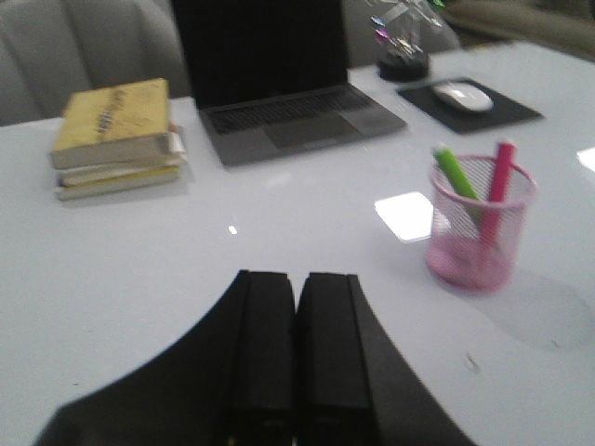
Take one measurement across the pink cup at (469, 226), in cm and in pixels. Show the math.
Actual span ≈ 12.8 cm
Edge pixels: (452, 285), (490, 157)
Apparent span = √((490 − 452)² + (285 − 157)²) = 134 px
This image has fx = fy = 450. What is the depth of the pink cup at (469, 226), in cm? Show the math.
Distance from the camera = focal length × actual span / apparent span = 450 × 12.8 / 134 = 43.0 cm
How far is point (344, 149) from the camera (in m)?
0.684
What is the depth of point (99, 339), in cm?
40.0
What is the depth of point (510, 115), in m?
0.752
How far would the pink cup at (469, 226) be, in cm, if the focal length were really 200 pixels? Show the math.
Distance from the camera = focal length × actual span / apparent span = 200 × 12.8 / 134 = 19.1 cm
